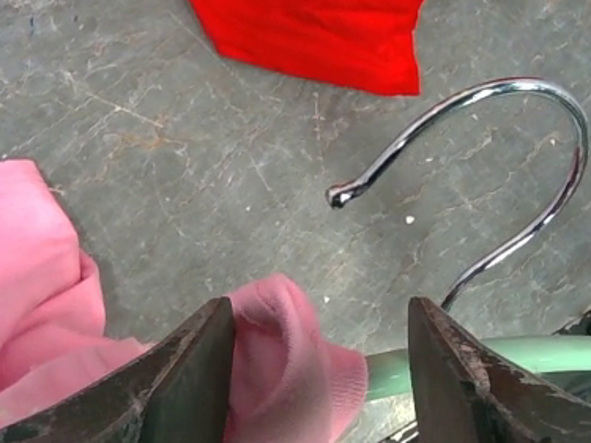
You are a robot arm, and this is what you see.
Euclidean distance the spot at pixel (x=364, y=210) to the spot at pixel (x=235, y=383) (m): 0.375
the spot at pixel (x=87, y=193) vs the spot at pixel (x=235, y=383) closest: spot at pixel (x=235, y=383)
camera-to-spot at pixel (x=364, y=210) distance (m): 0.512
